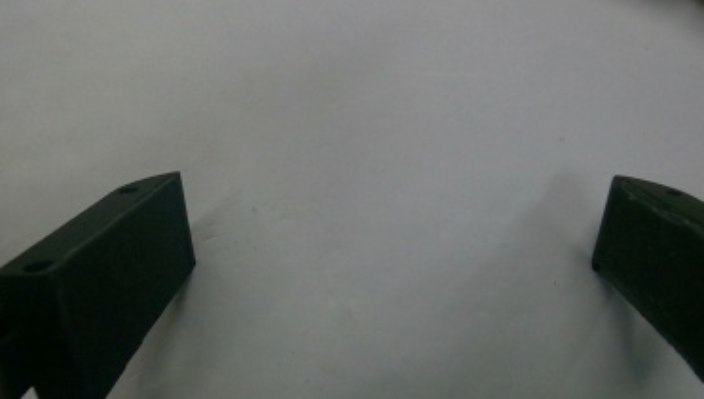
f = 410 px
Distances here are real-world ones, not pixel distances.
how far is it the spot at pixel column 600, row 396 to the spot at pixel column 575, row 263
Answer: Somewhere around 2.9 cm.
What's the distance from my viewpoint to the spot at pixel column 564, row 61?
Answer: Around 12.1 cm.
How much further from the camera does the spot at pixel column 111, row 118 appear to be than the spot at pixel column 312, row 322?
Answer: Approximately 2.2 cm.
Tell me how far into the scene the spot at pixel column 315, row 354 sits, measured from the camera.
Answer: Close to 8.8 cm.
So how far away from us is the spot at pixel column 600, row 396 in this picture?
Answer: I'd say 8.4 cm.
